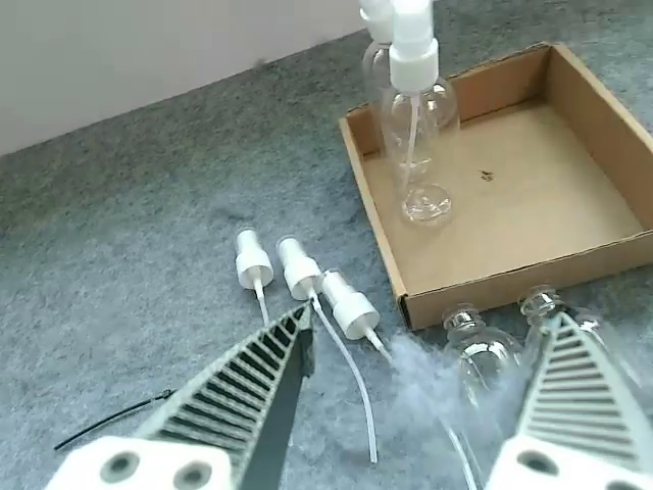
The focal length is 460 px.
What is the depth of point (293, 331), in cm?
12.2
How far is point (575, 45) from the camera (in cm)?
35.4
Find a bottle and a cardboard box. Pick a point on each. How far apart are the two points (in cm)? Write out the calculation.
Bottle: pixel (420, 119), depth ≈ 23.1 cm
Cardboard box: pixel (549, 186), depth ≈ 28.7 cm
Difference across the image ≈ 9.5 cm
Depth difference = 28.7 - 23.1 = 5.6 cm
Straight-line distance = sqrt(difference across the image^2 + depth difference^2) = sqrt(9.5^2 + 5.6^2) = 11.0 cm
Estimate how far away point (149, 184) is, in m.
0.394
